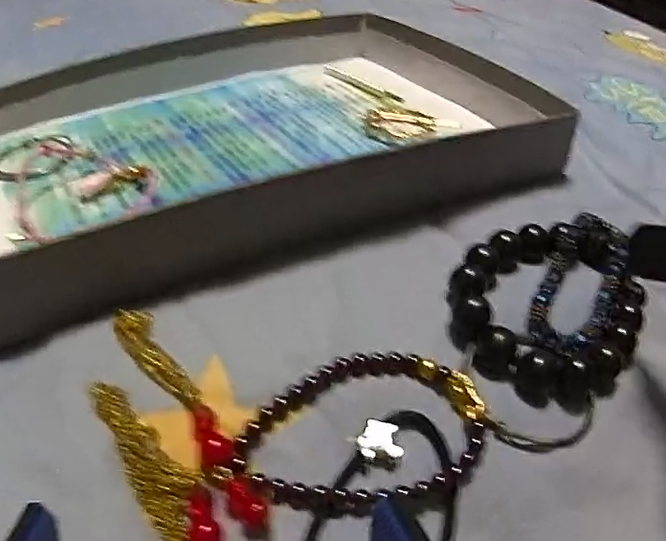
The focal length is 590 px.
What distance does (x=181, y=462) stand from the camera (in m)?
0.149

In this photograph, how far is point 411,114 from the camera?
33.6 centimetres

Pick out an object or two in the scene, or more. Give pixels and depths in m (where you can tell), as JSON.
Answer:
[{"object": "dark purple bead bracelet", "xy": [312, 420]}, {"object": "black bead bracelet", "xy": [532, 344]}, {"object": "silver charm", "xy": [376, 441], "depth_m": 0.162}, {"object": "grey tray", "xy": [264, 229], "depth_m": 0.207}]

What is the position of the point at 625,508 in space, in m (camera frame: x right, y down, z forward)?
(0.094, 0.067, 0.155)

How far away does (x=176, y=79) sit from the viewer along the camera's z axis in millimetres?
349

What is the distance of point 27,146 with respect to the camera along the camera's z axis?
295mm

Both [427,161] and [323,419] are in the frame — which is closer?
[323,419]

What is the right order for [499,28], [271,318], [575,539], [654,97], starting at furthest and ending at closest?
[499,28]
[654,97]
[271,318]
[575,539]

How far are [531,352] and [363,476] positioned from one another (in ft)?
0.227

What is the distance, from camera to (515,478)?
16.1 centimetres

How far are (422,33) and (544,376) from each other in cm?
26.2

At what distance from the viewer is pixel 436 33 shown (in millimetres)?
519

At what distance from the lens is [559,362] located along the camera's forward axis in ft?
0.596

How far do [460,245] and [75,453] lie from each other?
0.164 meters

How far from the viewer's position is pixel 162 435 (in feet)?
0.505

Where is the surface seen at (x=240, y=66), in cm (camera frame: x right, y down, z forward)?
(-5.5, -13.5, 36.8)

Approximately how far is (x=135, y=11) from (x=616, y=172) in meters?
0.489

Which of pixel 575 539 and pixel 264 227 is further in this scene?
pixel 264 227
